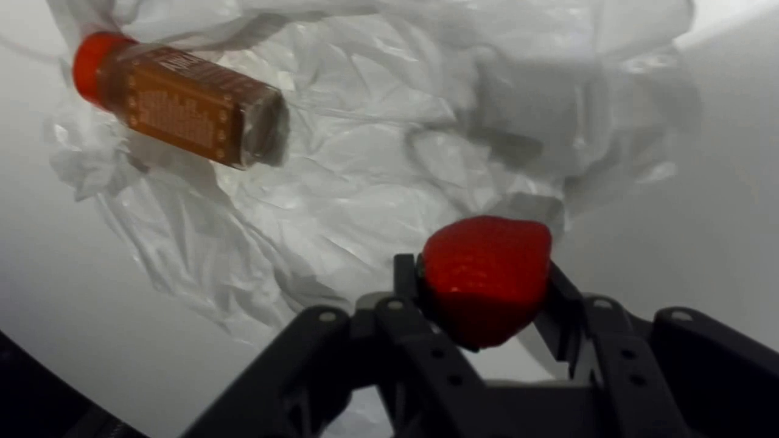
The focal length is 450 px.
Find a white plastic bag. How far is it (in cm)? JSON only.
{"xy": [496, 107], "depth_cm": 19.7}
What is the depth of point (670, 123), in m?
0.184
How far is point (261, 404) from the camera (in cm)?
8.7
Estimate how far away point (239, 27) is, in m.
0.233
